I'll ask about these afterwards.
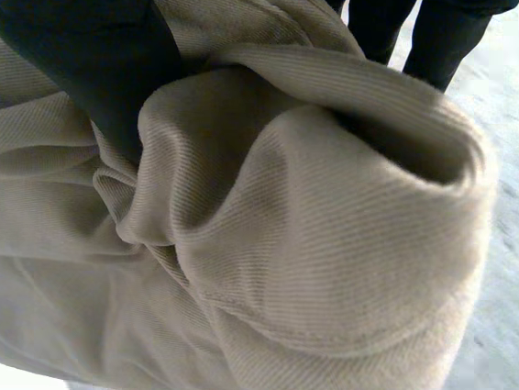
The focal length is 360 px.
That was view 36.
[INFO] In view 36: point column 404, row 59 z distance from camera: 58.0cm
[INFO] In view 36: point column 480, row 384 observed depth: 45.4cm
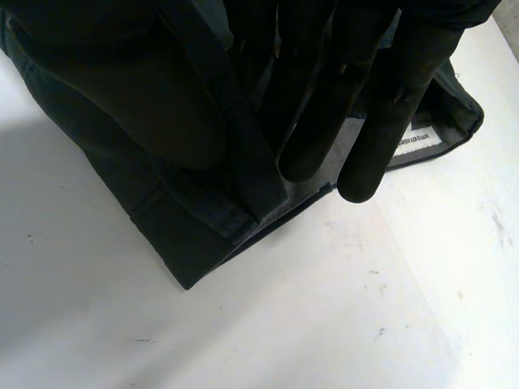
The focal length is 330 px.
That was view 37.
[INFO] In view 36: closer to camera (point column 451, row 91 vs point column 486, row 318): Point column 486, row 318
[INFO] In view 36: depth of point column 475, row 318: 47.6cm
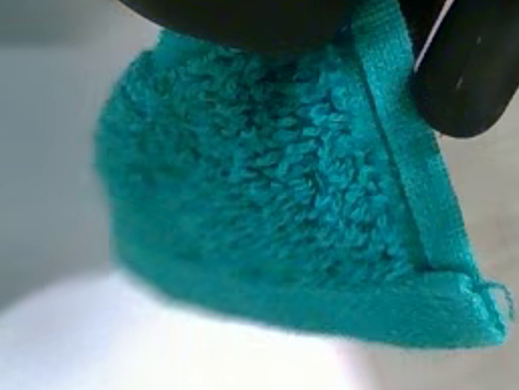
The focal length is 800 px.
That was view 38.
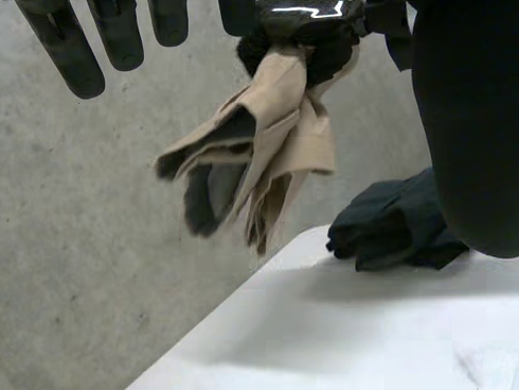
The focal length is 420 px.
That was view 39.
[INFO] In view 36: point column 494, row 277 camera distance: 48.7cm
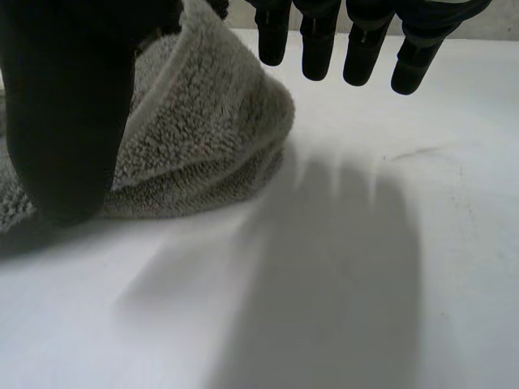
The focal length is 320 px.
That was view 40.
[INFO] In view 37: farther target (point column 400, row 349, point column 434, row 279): Point column 434, row 279
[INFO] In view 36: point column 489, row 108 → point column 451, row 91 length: 6.3cm
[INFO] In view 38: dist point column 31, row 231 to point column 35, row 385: 7.2cm
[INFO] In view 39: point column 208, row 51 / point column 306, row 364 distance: 70.8cm
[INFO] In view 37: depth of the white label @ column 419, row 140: 27.6cm
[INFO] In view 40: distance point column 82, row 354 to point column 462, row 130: 30.1cm
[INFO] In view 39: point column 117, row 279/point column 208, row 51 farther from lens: Point column 208, row 51
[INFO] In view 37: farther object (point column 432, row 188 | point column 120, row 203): Point column 432, row 188
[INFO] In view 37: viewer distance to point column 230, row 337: 14.8cm
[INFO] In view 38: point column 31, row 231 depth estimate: 38.8cm
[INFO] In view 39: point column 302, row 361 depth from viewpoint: 47.8cm
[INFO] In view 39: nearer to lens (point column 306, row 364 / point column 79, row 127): Point column 306, row 364
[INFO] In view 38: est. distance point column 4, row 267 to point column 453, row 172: 36.1cm
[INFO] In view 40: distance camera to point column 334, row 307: 13.9cm
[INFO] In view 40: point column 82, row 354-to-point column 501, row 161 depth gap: 9.5cm
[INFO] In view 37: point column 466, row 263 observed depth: 26.8cm
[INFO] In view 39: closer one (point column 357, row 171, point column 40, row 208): Point column 40, row 208
